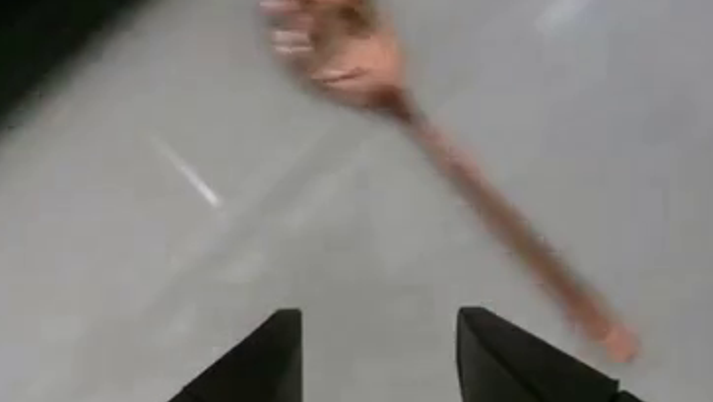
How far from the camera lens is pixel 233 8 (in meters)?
0.253

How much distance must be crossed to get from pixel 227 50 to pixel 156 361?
0.124m

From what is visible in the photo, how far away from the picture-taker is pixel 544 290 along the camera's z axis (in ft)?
0.836

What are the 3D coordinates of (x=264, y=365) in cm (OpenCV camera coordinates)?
(-1.2, 2.1, 8.2)

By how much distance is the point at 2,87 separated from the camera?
0.780 feet

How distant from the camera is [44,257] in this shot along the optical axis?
0.788 ft

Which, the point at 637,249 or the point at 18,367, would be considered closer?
the point at 18,367

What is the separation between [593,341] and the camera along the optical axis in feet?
0.837

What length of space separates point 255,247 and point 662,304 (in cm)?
16.4

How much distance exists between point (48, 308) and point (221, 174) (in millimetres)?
85

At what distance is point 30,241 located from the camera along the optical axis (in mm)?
240

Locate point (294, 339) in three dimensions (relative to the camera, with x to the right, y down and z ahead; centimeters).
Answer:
(-0.9, 2.1, 9.3)

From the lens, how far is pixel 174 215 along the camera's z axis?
245 mm

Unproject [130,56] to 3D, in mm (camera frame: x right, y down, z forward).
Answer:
(-88, -56, 248)

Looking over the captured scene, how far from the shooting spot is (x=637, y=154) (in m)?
0.262

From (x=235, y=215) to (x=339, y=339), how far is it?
6.3 cm

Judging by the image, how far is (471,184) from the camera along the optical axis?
0.839 ft

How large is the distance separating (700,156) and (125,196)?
0.754 feet

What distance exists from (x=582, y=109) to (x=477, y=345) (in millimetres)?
193
